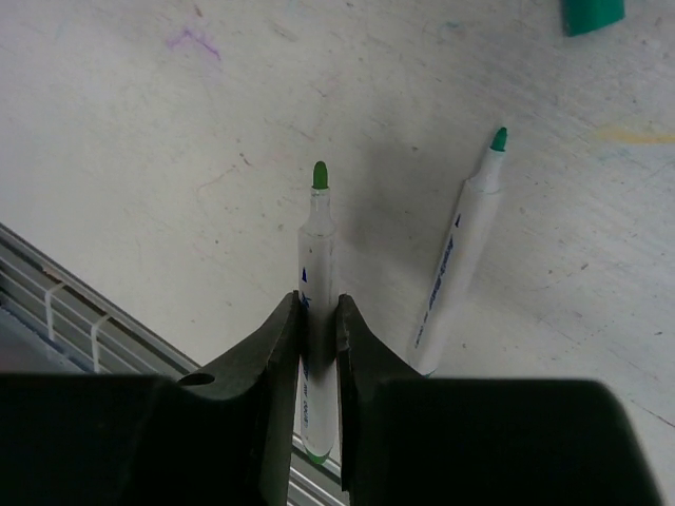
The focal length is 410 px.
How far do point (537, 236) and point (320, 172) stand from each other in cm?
7.9

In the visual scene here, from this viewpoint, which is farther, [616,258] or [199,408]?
[616,258]

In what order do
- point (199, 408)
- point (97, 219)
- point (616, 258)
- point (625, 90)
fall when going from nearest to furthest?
point (199, 408) < point (625, 90) < point (616, 258) < point (97, 219)

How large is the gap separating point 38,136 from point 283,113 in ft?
0.533

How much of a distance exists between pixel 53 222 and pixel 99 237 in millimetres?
42

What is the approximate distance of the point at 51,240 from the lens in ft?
0.902

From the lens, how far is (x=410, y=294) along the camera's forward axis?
17.6 centimetres

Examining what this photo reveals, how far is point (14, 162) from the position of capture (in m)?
0.250

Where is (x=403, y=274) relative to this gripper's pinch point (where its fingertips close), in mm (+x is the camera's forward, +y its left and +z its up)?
(23, -34, 10)

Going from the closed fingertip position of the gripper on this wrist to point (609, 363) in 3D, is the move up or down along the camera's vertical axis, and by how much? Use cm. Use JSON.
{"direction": "down", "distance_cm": 2.3}

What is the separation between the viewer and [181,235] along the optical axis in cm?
21.8

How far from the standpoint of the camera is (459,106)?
0.133m

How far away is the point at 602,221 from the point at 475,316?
5.9 centimetres

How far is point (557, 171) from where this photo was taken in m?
0.130

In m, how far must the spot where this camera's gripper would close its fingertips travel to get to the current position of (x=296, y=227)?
0.048

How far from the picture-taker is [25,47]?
20.0cm

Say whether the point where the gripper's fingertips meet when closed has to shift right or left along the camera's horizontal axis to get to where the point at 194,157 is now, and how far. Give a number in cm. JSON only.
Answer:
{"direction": "left", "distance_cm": 5.9}

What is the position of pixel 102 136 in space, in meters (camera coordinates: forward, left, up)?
(0.208, 0.119, 0.062)

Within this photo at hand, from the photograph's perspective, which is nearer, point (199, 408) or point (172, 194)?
point (199, 408)

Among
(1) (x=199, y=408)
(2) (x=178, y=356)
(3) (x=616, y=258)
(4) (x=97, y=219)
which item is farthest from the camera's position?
(2) (x=178, y=356)

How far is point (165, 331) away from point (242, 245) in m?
0.109

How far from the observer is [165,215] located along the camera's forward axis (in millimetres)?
217

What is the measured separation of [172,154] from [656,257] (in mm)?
197

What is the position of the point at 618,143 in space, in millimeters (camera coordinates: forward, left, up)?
(120, -83, 34)

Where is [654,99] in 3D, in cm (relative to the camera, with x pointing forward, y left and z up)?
(11.2, -8.7, 4.4)

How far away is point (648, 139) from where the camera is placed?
117mm
